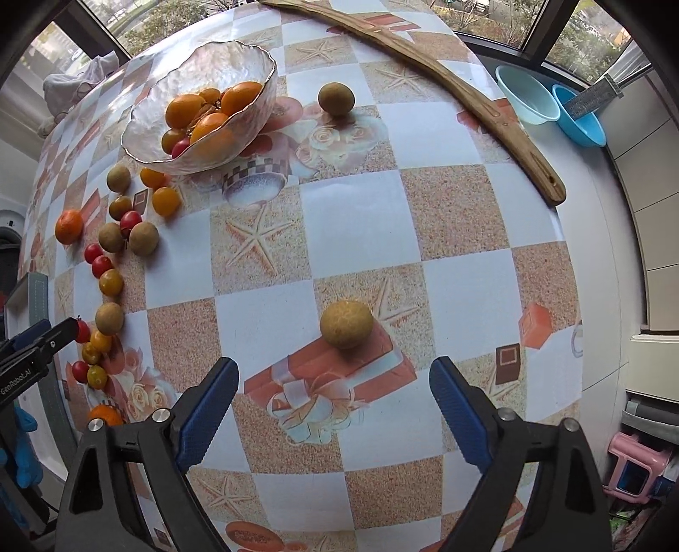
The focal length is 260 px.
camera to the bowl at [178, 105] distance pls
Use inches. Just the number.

5.6

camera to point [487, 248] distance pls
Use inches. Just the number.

5.7

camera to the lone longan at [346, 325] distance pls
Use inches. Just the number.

5.1

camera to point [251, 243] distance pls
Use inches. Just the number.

6.3

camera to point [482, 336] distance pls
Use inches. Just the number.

5.6

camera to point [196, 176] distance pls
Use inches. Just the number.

6.7

